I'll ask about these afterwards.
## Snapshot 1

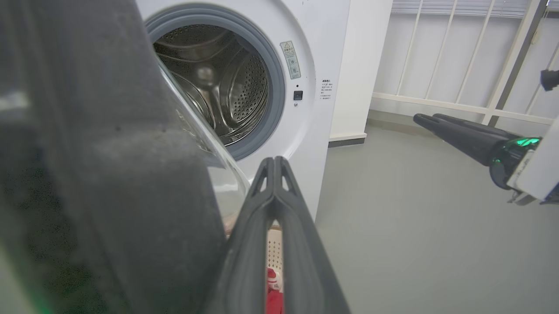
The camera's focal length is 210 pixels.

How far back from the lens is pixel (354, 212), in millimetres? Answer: About 840 millimetres.
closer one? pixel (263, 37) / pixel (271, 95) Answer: Pixel (263, 37).
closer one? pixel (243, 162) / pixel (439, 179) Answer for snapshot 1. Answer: Pixel (243, 162).
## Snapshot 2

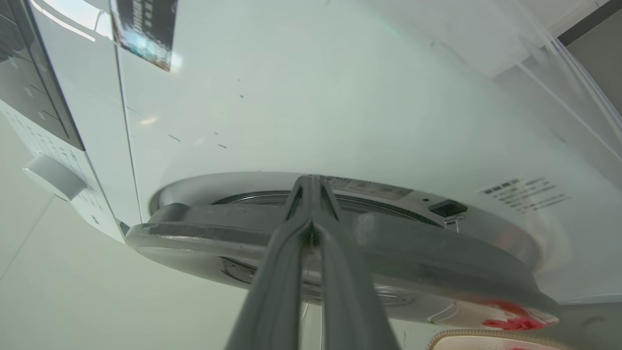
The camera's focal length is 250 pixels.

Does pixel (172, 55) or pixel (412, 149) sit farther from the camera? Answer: Pixel (412, 149).
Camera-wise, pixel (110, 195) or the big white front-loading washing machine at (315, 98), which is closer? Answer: The big white front-loading washing machine at (315, 98).
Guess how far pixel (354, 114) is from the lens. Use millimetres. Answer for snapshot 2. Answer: About 123 millimetres.
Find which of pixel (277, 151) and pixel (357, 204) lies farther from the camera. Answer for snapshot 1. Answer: Pixel (357, 204).
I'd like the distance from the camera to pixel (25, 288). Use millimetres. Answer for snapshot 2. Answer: About 710 millimetres.
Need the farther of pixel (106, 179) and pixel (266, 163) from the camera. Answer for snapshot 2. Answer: Pixel (106, 179).
